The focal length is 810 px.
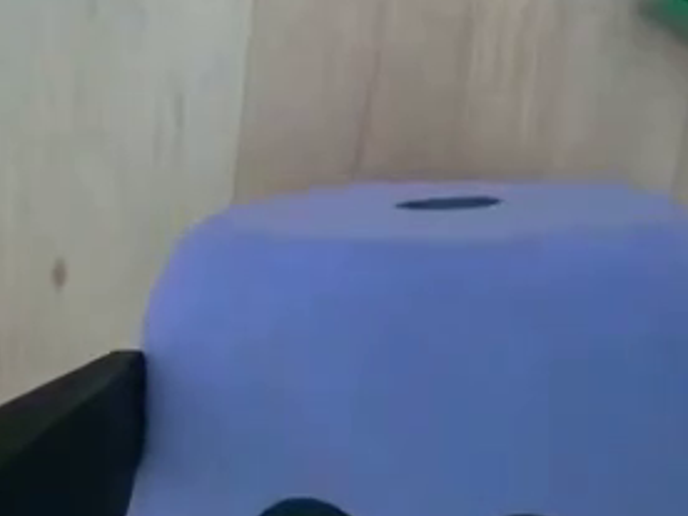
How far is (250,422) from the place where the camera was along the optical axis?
0.319 ft

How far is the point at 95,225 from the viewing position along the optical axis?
0.17 m

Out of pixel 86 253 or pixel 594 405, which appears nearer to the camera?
pixel 594 405

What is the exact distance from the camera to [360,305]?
95 mm

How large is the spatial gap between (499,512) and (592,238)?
3.5cm

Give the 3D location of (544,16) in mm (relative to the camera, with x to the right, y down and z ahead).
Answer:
(40, -48, 158)

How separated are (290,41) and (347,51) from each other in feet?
0.04

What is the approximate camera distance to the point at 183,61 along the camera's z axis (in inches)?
6.35

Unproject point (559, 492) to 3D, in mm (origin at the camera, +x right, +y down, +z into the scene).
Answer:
(24, 27, 92)

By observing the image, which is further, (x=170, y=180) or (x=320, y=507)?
(x=170, y=180)

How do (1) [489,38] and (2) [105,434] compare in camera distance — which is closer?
(2) [105,434]

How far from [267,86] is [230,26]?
0.01 m

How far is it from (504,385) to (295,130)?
3.42 inches

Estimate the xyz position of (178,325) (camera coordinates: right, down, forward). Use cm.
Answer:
(-2.1, 0.9, 10.4)

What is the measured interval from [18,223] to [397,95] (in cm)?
8.3

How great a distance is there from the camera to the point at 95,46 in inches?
6.34

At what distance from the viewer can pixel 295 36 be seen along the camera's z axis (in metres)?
0.16

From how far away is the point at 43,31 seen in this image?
161 millimetres

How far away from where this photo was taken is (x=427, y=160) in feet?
0.54

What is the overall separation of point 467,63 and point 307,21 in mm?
33

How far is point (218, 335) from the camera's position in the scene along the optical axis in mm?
100
